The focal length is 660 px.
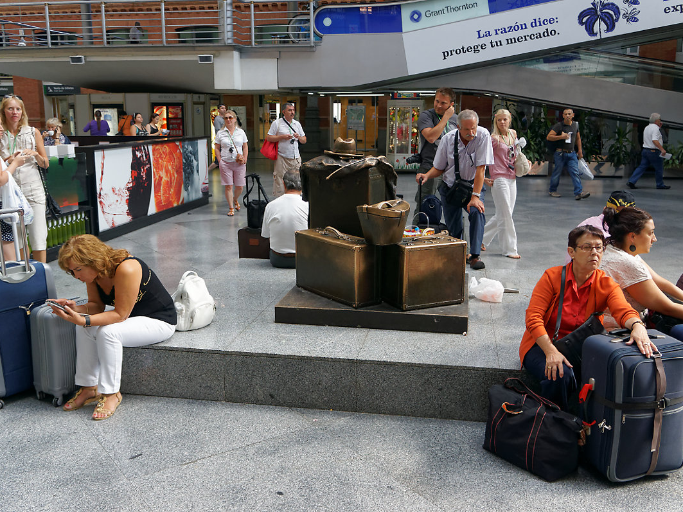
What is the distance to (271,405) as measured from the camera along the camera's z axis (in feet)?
14.9

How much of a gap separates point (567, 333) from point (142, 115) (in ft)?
64.4

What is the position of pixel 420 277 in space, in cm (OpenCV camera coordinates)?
(57, 16, 480)

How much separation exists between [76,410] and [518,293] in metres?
3.80

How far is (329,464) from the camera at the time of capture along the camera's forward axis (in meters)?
3.77

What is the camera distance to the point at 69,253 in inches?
159

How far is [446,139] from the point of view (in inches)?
278

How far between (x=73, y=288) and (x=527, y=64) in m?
13.1

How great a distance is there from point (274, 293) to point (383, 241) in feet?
5.15

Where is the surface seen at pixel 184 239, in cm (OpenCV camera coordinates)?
(-235, -25, 978)

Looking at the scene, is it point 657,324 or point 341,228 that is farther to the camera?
point 341,228

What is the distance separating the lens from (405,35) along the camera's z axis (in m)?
15.8

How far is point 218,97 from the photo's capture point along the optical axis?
78.8 ft

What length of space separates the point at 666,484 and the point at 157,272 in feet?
18.9

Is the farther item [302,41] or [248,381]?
[302,41]

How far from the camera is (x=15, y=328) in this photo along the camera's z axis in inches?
174

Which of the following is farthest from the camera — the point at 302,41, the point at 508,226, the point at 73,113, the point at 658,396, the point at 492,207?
the point at 73,113

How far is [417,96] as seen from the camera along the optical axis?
65.1 feet

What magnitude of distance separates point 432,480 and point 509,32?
14.0 metres

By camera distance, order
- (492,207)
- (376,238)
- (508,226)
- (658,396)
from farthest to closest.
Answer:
(492,207) > (508,226) > (376,238) > (658,396)

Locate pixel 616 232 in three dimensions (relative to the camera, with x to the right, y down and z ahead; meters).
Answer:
(1.71, -0.15, 4.13)

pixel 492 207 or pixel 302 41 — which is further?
pixel 302 41

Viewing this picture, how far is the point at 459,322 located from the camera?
4.76 m
